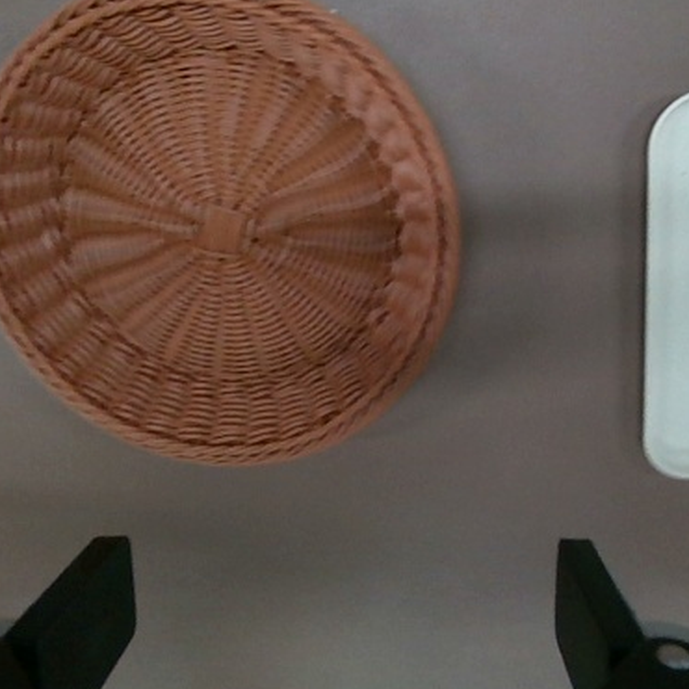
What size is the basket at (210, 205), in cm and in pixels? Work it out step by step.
Physical size ≈ 28.8 cm
Edges: (32, 36), (394, 399)
Apparent size = √((394 - 32)² + (399 - 36)²) = 513 px
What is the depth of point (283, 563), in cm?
55.7
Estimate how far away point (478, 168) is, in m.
0.46
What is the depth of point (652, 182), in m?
0.46
